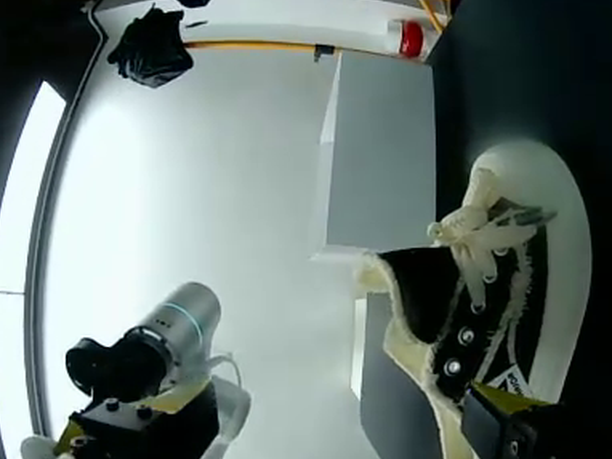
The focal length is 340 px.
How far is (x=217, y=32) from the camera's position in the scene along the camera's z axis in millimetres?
1944

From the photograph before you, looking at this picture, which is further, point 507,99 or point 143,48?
point 143,48

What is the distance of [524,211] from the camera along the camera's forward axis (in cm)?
16.6

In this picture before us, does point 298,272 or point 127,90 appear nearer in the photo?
point 298,272

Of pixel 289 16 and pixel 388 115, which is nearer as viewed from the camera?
pixel 388 115

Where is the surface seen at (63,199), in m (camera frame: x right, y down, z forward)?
(-1.458, -0.231, 1.636)

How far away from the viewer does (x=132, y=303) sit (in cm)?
153.8

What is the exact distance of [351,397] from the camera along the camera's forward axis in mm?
1513

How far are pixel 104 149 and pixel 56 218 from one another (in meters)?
0.496

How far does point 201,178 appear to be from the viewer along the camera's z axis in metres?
1.668

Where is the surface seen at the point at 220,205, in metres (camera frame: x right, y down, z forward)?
(-0.426, -0.125, 1.644)

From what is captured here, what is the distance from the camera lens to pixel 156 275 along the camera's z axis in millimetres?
1568

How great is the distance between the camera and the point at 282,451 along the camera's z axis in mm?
1432

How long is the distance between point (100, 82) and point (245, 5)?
1.052m

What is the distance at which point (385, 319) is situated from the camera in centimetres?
59.3

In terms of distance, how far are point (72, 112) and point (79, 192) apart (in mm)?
543

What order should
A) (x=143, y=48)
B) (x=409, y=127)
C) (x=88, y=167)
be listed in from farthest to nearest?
(x=88, y=167) > (x=143, y=48) > (x=409, y=127)

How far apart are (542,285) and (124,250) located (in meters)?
1.802

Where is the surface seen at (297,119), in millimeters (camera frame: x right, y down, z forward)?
(-56, -593, 1744)

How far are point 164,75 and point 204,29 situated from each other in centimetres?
96.8

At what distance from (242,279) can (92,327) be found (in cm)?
90.9

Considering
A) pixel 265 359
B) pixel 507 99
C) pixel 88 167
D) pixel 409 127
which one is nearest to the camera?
pixel 507 99

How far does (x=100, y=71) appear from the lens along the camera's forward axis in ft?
5.905
